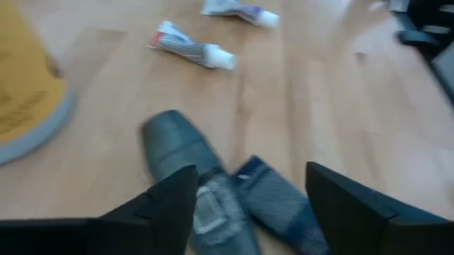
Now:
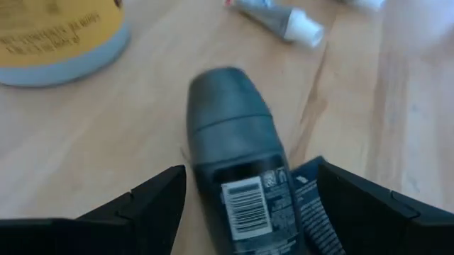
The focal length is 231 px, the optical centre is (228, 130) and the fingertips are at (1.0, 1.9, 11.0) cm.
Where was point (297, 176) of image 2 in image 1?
[239, 174]
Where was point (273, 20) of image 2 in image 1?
[193, 54]
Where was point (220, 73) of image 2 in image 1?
[161, 116]
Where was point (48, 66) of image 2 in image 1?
[7, 145]
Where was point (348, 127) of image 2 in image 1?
[271, 126]
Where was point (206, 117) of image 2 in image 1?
[159, 151]
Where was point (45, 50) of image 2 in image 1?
[2, 133]
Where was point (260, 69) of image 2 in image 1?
[193, 97]
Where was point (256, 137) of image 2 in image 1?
[197, 158]
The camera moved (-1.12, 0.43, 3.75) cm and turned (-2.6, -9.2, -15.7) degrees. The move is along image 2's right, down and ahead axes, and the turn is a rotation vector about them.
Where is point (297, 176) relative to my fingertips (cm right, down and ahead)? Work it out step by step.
Match in image 1: (239, 174)
Lens distortion: small
With the camera's turn undone = (239, 174) rotated by (2.6, 9.2, 15.7) degrees = (265, 170)
Disparity in x = 265 - 297 = -32 px
Pixels from centre = 265 - 228 = 37 px
Depth = (focal length * move right - pixels from centre * move ahead) / disparity = (231 * (-1.12) - 37 * 3.75) / (-32) = (-258.72 - 138.75) / (-32) = -397.47 / (-32) = 12.4 cm
Right of the camera = (x - centre x) * depth / focal length = (297 - 228) * 12.4 / 231 = 3.7 cm
Down from the camera = (y - centre y) * depth / focal length = (176 - 130) * 12.4 / 231 = 2.5 cm
From the fingertips = (right, down, depth) - fingertips = (3.7, 2.5, 12.4) - (1.0, 1.9, 11.0) = (2.7, 0.6, 1.4) cm
Would the fingertips close on that exact spot? maybe
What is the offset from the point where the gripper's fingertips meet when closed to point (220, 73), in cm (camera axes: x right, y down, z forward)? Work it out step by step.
Match in image 1: (161, 116)
Lens distortion: small
With the camera's turn undone = (161, 116) rotated by (2.6, 9.2, 15.7) degrees = (207, 94)
Disparity in y = 94 - 73 = 21 px
Pixels from centre = 94 - 130 = -36 px
Depth = (focal length * move down - pixels from centre * move ahead) / disparity = (231 * 0.43 - (-36) * 3.75) / 21 = (99.33 - (-135)) / 21 = 234.33 / 21 = 11.2 cm
Right of the camera = (x - centre x) * depth / focal length = (220 - 228) * 11.2 / 231 = -0.4 cm
Down from the camera = (y - centre y) * depth / focal length = (73 - 130) * 11.2 / 231 = -2.8 cm
From the fingertips = (right, down, depth) - fingertips = (-0.4, -2.8, 11.2) - (1.0, 1.9, 11.0) = (-1.4, -4.7, 0.2) cm
Would the fingertips close on that exact spot? no
